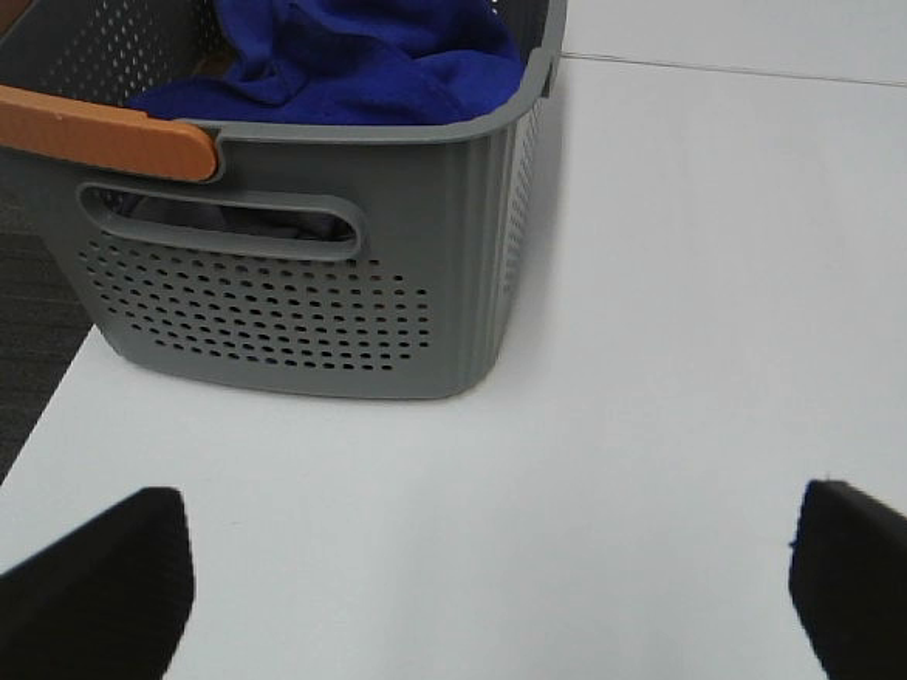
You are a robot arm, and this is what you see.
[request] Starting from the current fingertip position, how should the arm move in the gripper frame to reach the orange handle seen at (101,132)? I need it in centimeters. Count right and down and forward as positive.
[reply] [-14.2, -4.2, +19.4]
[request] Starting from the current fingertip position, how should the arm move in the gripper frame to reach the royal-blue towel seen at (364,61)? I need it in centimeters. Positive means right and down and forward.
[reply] [-7.6, -6.3, +42.4]
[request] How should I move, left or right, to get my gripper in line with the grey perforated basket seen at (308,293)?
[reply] left
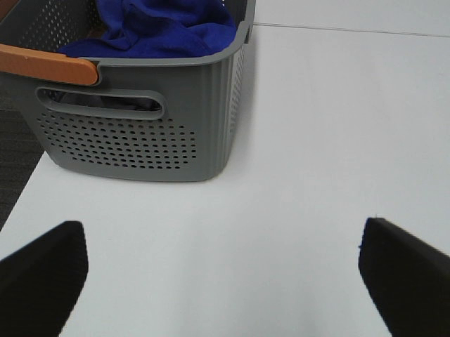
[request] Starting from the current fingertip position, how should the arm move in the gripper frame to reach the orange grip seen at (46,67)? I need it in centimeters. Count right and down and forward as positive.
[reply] [-14.4, -3.6, +19.6]
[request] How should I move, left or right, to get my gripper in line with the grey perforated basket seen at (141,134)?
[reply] left
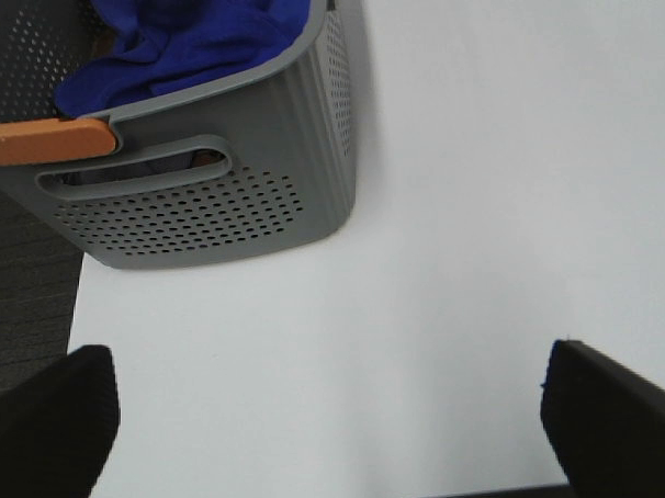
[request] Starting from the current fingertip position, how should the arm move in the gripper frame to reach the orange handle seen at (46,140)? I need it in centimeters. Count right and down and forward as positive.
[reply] [-14.7, -1.9, +18.8]
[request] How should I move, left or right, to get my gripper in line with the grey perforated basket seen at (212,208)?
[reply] left
